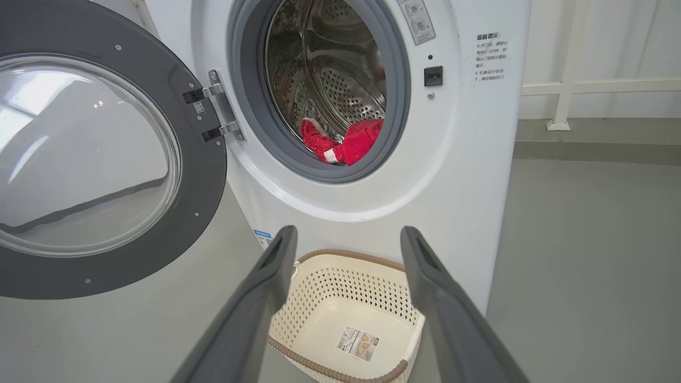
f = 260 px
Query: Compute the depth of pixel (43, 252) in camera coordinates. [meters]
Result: Pixel (43, 252) sits about 0.382 m away.
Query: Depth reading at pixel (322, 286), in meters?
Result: 0.628 m or so.
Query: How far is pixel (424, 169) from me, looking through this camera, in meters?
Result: Looks like 0.392 m.
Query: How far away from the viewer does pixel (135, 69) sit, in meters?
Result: Somewhere near 0.400 m.
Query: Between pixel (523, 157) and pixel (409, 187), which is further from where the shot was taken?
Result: Pixel (523, 157), it's more distant.
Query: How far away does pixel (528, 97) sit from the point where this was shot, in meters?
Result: The camera is 1.059 m from pixel (528, 97).
